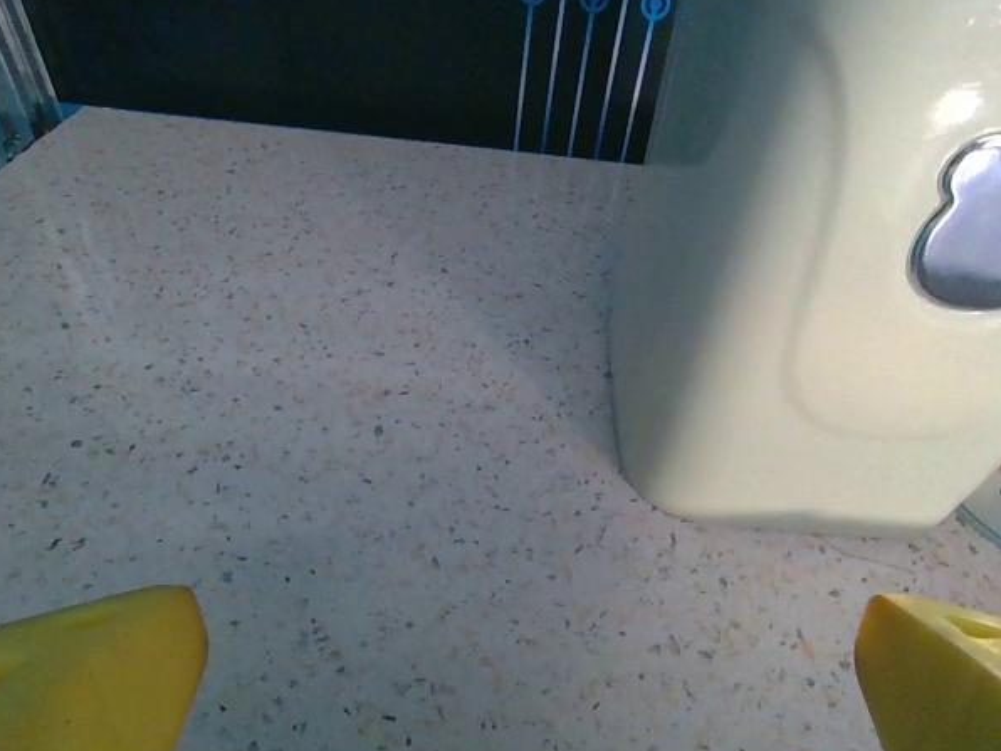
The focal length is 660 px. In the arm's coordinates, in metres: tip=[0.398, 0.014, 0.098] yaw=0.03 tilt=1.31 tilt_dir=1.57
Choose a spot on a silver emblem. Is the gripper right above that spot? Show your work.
Silver emblem: pixel (986, 239)
Where the gripper would land: below the picture
Error right in the picture ≈ 0.094 m
Error up in the picture ≈ 0.078 m
Picture right, in the arm's axes = (cos(yaw), sin(yaw)) = (cos(0.03), sin(0.03)) = (1.000, 0.030)
Picture up, in the arm's axes = (-sin(yaw), cos(yaw)) = (-0.030, 1.000)
Move = error right * picture right + error up * picture up = 0.094 * (1.000, 0.030) + 0.078 * (-0.030, 1.000) = (0.092, 0.081) m
Goal = tip + move = (0.398, 0.014) + (0.092, 0.081) = (0.490, 0.095) m
Length of the move = sqrt(0.092^2 + 0.081^2) = 0.123 m
Lined up (within 0.02 m)? 0.123 >= 0.02, so no
